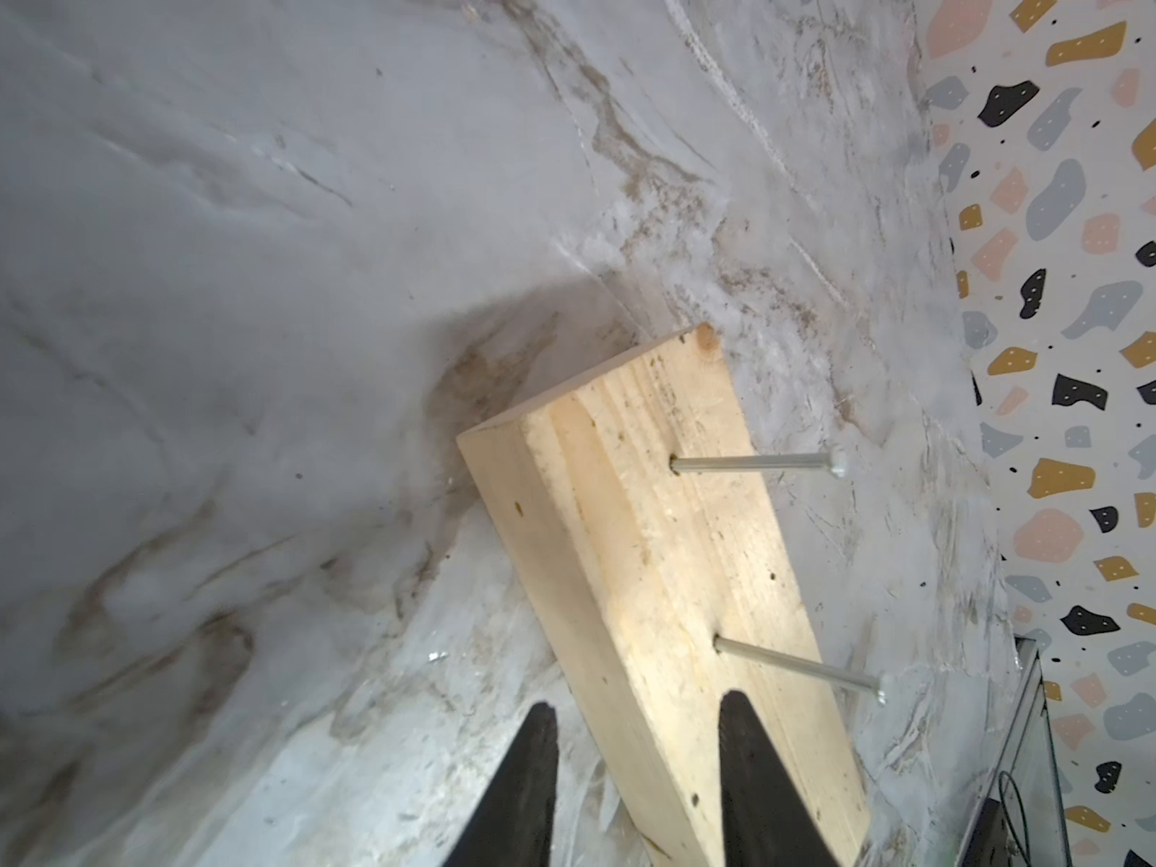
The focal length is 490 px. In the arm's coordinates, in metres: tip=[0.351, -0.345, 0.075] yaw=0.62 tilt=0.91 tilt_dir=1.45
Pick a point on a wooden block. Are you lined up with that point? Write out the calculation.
Wooden block: pixel (652, 561)
Going straight down, the gripper lands at: (491, 667)
Offset right in the picture: about 0.024 m
Offset up in the picture: about 0.028 m
Picture right, in the arm's axes = (cos(yaw), sin(yaw)) = (cos(0.62), sin(0.62)) = (0.814, 0.581)
Picture up, in the arm's axes = (-sin(yaw), cos(yaw)) = (-0.581, 0.814)
Move = offset right * picture right + offset up * picture up = 0.024 * (0.814, 0.581) + 0.028 * (-0.581, 0.814) = (0.003, 0.037) m
Goal = tip + move = (0.351, -0.345) + (0.003, 0.037) = (0.354, -0.308) m
Length of the move = sqrt(0.003^2 + 0.037^2) = 0.037 m
Lined up (within 0.02 m)? 0.037 >= 0.02, so no
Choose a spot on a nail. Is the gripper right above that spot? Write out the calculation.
Nail: pixel (680, 464)
Going straight down, the gripper lands at: (491, 667)
Offset right in the picture: about 0.032 m
Offset up in the picture: about 0.052 m
Picture right, in the arm's axes = (cos(yaw), sin(yaw)) = (cos(0.62), sin(0.62)) = (0.814, 0.581)
Picture up, in the arm's axes = (-sin(yaw), cos(yaw)) = (-0.581, 0.814)
Move = offset right * picture right + offset up * picture up = 0.032 * (0.814, 0.581) + 0.052 * (-0.581, 0.814) = (-0.004, 0.061) m
Goal = tip + move = (0.351, -0.345) + (-0.004, 0.061) = (0.347, -0.284) m
Length of the move = sqrt((-0.004)^2 + 0.061^2) = 0.061 m
Lined up (within 0.02 m)? 0.061 >= 0.02, so no
